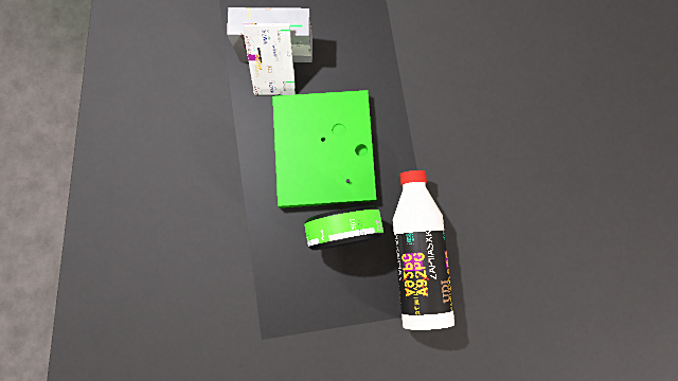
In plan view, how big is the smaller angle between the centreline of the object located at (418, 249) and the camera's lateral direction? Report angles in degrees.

86°

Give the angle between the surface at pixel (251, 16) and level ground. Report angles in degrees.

0°

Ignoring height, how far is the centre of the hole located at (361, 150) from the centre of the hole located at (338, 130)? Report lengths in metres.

0.04 m

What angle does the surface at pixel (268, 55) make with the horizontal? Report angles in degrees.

61°

